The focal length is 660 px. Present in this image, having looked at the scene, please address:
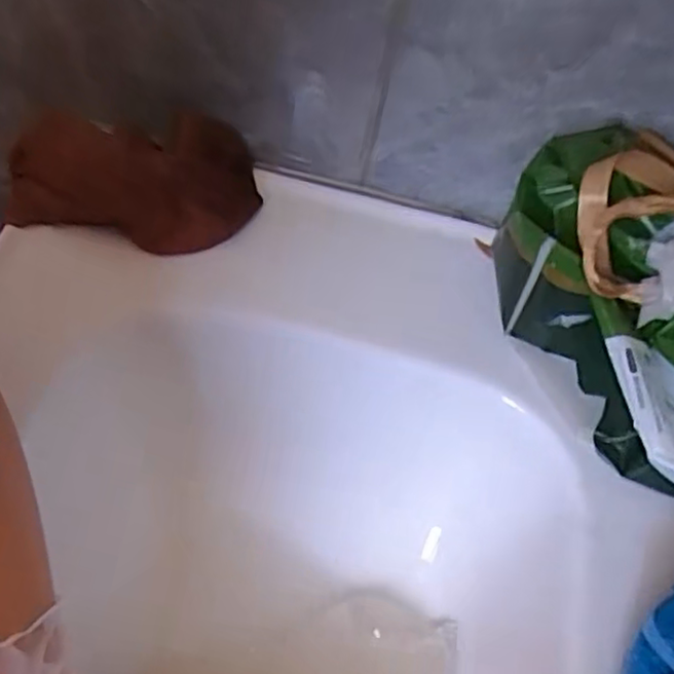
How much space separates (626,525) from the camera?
37.2 cm

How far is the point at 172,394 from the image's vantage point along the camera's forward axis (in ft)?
1.327

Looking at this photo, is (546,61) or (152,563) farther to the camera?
(152,563)

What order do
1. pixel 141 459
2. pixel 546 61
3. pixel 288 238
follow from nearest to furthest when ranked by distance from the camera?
1. pixel 546 61
2. pixel 141 459
3. pixel 288 238

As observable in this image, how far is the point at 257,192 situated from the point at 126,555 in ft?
0.834

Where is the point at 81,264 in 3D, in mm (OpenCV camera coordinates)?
(-155, -43, 392)

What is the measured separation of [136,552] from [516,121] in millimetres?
351

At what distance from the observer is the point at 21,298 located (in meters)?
0.379

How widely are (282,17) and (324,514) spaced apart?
296 millimetres

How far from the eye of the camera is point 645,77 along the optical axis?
36.6 centimetres

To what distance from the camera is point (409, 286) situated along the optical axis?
0.449 meters

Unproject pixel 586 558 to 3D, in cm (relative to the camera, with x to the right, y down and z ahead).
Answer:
(14.0, 12.7, 38.2)

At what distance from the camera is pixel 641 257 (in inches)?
13.51

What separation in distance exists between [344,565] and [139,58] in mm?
348

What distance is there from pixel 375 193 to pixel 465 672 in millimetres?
309

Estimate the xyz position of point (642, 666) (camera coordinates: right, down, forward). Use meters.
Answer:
(0.133, 0.146, 0.295)

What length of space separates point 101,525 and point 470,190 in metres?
0.320

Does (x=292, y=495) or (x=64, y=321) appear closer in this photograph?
(x=64, y=321)

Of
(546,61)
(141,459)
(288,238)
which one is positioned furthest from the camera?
(288,238)

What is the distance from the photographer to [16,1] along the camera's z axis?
0.403m

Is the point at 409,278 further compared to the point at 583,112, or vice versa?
the point at 409,278

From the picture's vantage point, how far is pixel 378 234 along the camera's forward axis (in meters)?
0.458

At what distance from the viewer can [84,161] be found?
40.6 cm
